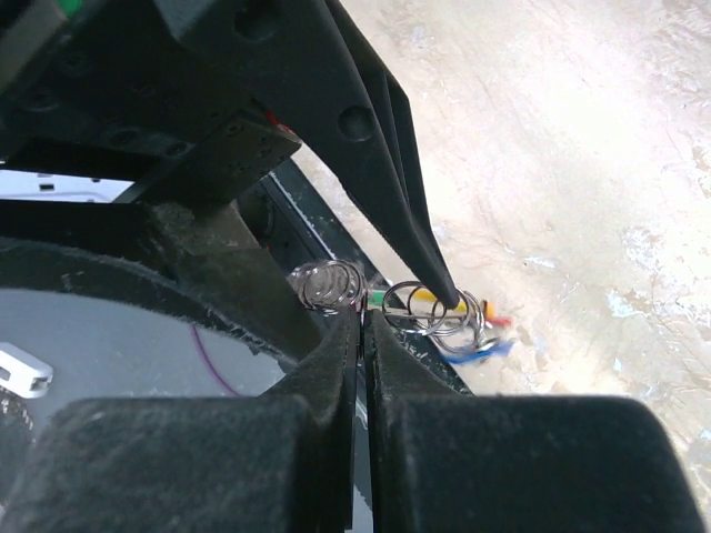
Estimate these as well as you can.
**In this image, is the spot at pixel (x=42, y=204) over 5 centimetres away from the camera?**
Yes.

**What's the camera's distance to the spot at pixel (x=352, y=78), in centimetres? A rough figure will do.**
Roughly 9 centimetres.

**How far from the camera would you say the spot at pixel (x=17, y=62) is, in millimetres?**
Roughly 74 millimetres.

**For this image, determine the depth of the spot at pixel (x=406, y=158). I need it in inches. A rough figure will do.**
Roughly 6 inches.

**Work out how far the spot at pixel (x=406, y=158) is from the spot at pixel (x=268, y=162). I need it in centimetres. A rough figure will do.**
Roughly 5 centimetres.

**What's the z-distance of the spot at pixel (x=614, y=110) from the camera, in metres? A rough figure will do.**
Roughly 0.37 metres.

